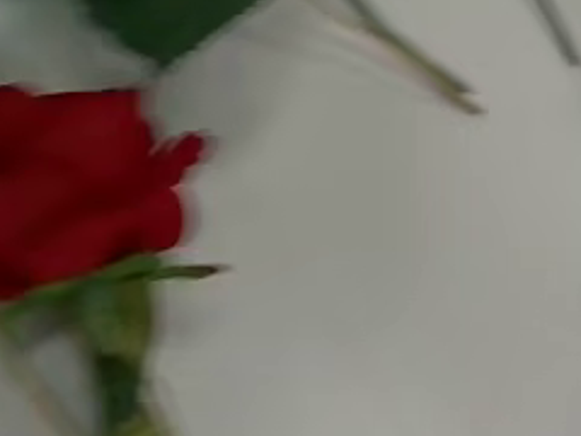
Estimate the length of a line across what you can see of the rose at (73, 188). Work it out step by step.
Actual size ≈ 5.8 cm
Edge pixels: (70, 278), (78, 92)
Size in pixels = √((78 − 70)² + (278 − 92)²) = 186 px
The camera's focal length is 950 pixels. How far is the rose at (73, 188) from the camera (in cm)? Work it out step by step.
Depth = focal length × actual size ÷ size in pixels = 950 × 5.8 ÷ 186 = 29.6 cm
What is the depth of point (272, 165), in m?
0.43
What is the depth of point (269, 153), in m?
0.43
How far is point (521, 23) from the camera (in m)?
0.61
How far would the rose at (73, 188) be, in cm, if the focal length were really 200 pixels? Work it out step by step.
Depth = focal length × actual size ÷ size in pixels = 200 × 5.8 ÷ 186 = 6.2 cm
